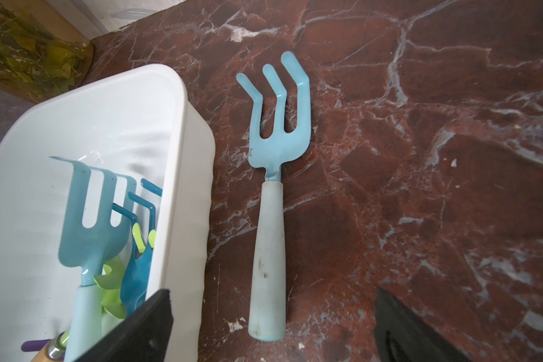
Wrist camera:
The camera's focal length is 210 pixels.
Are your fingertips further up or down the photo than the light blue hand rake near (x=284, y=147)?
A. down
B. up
A.
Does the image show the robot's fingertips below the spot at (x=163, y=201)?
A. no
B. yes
B.
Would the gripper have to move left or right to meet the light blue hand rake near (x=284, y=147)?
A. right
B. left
A.
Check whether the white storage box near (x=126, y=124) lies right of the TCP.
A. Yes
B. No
B.
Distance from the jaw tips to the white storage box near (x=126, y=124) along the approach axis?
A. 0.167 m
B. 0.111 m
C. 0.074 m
A.
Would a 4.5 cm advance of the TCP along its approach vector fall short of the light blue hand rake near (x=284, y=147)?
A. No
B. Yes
B.
